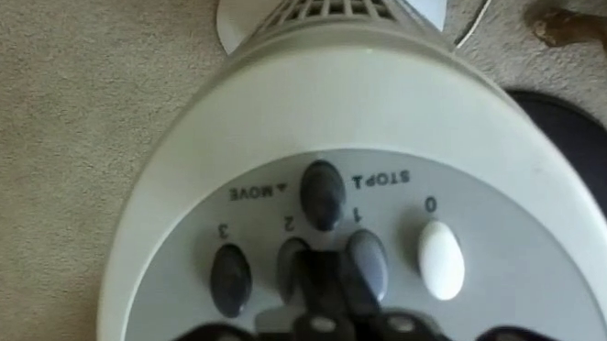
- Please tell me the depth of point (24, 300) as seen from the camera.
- About 101 centimetres from the camera.
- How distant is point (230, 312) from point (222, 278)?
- Just about 1 centimetre.
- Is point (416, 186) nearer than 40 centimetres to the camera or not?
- Yes
